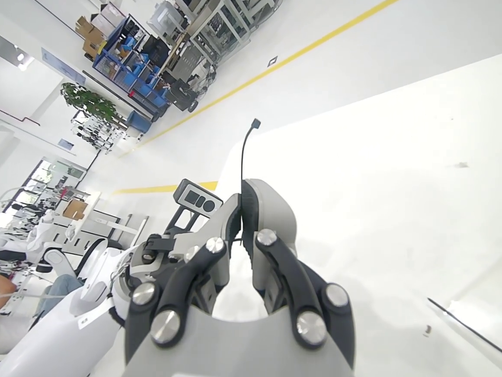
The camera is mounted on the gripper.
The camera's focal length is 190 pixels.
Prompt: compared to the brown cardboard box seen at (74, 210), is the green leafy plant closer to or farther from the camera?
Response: farther

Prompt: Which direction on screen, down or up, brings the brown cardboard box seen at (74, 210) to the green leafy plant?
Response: up

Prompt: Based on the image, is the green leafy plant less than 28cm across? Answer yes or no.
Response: No.

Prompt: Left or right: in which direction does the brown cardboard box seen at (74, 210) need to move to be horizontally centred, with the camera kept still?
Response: right

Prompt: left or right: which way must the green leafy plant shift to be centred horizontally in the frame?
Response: right

